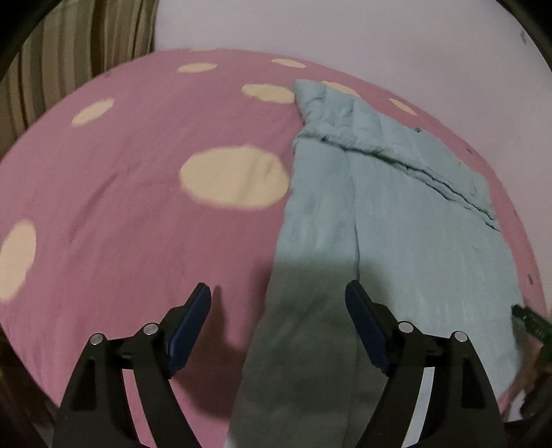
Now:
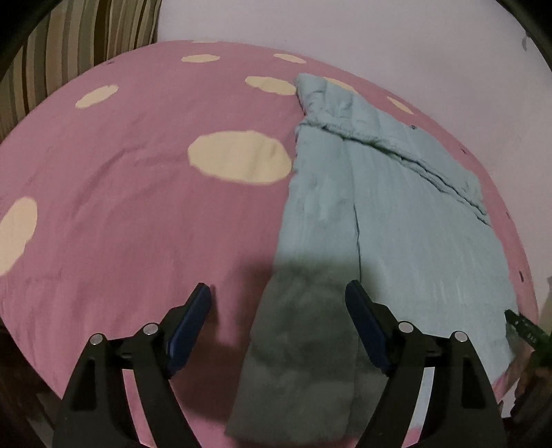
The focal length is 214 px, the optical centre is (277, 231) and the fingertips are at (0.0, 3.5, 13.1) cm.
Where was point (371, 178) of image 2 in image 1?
[374, 193]
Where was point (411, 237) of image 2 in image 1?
[415, 256]
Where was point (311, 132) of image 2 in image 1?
[309, 145]
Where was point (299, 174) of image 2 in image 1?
[296, 193]
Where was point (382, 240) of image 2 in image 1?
[385, 261]
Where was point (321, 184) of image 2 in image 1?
[319, 205]
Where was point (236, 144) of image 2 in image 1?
[231, 161]
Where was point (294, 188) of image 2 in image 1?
[291, 209]
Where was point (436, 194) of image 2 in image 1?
[443, 203]
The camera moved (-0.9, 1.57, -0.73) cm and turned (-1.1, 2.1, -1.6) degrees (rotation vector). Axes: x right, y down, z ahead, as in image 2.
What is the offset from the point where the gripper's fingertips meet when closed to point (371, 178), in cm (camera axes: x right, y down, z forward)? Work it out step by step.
Match in image 1: (374, 193)
Lens distortion: too large to triangulate
Depth by eye ≈ 19.0 cm
Right of the camera ≈ 9.2 cm
Down from the camera ≈ -5.1 cm
From the fingertips = (right, down, depth) - fingertips = (9.2, -5.1, 19.0) - (0.0, 3.5, 13.1) = (9.2, -8.6, 5.9) cm
Between the fingers? no
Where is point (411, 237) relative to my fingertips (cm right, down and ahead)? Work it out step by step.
Match in image 1: (415, 256)
Lens distortion: too large to triangulate
Depth by eye ≈ 16.0 cm
Right of the camera ≈ 11.6 cm
Down from the camera ≈ 0.6 cm
From the fingertips = (right, down, depth) - fingertips = (11.6, 0.6, 16.0) - (0.0, 3.5, 13.1) = (11.6, -2.9, 2.9) cm
Between the fingers? no
